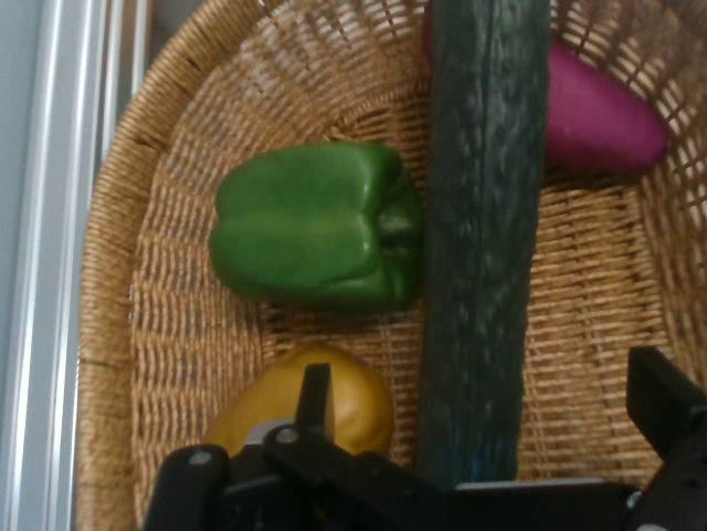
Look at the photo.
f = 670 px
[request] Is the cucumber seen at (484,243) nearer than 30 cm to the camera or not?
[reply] Yes.
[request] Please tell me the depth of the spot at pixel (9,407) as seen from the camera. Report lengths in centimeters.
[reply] 44 cm.
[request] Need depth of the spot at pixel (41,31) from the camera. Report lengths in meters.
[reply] 0.51 m.
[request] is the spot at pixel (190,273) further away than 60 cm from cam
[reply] No.
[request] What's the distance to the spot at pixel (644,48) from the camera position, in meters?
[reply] 0.25 m.
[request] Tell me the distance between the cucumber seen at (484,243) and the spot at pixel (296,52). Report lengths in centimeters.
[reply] 15 cm.
